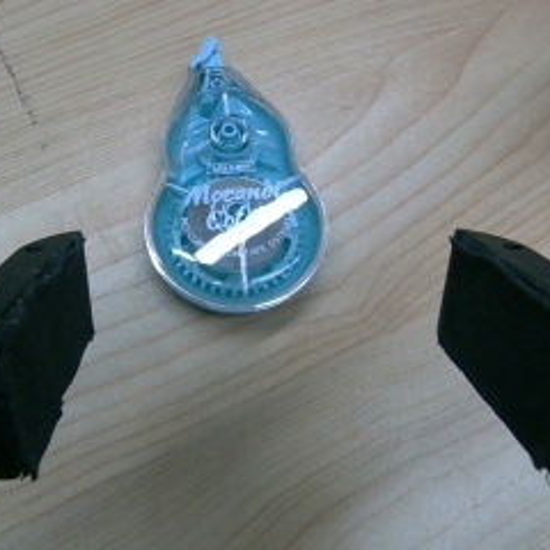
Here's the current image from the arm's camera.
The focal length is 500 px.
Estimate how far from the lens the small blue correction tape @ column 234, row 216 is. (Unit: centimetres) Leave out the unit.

13.7

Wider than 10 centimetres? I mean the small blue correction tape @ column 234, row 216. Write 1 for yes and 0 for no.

0

